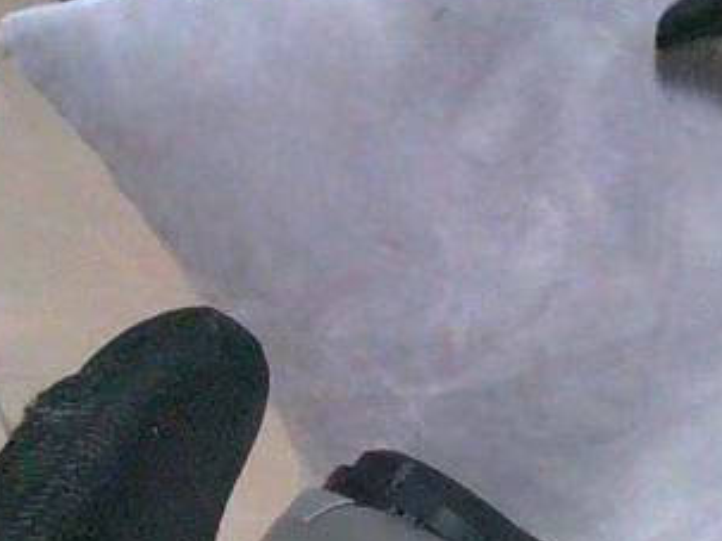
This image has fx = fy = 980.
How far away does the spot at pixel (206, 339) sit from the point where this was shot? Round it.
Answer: Close to 9 cm.
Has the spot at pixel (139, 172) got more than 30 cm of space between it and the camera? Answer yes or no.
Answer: Yes
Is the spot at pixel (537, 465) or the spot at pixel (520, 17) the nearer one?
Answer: It looks like the spot at pixel (520, 17) is nearer.
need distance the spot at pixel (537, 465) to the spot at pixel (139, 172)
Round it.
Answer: roughly 18 cm
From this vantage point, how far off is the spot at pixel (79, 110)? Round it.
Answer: Looks like 36 cm.
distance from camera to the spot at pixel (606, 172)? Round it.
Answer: The camera is 31 cm from the spot at pixel (606, 172).
